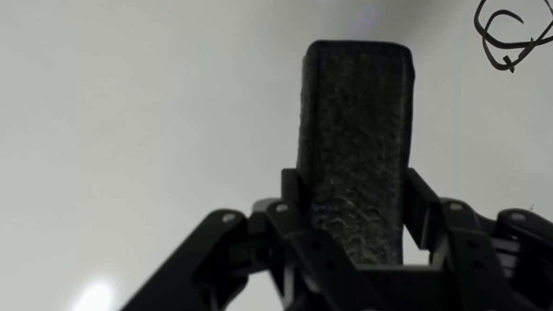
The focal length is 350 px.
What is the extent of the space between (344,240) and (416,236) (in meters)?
0.03

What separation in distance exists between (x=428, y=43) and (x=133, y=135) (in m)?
0.27

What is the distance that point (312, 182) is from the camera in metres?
0.15

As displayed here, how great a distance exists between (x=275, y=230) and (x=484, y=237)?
6.2 centimetres

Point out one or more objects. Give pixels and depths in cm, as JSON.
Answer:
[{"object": "whiteboard", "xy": [144, 98], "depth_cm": 30.7}, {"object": "looped scribble", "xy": [511, 46], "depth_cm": 30.1}]

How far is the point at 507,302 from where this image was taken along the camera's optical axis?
0.07 m

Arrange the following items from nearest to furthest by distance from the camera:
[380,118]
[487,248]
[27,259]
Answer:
[487,248], [380,118], [27,259]

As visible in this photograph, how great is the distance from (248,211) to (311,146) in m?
0.20

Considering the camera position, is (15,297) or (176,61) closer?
(176,61)

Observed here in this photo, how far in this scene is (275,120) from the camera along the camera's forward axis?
1.039 feet

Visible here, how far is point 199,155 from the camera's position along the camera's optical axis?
1.052 ft

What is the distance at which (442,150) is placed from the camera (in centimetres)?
31.9

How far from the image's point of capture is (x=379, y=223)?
14.5 cm

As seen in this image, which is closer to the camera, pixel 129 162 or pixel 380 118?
pixel 380 118

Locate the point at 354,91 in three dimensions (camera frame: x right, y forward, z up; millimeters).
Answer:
(33, 146, 28)

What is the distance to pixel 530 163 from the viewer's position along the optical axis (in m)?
0.32

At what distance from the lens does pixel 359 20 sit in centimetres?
29.5

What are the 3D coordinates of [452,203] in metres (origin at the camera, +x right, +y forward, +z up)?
(0.064, 0.125, -0.018)
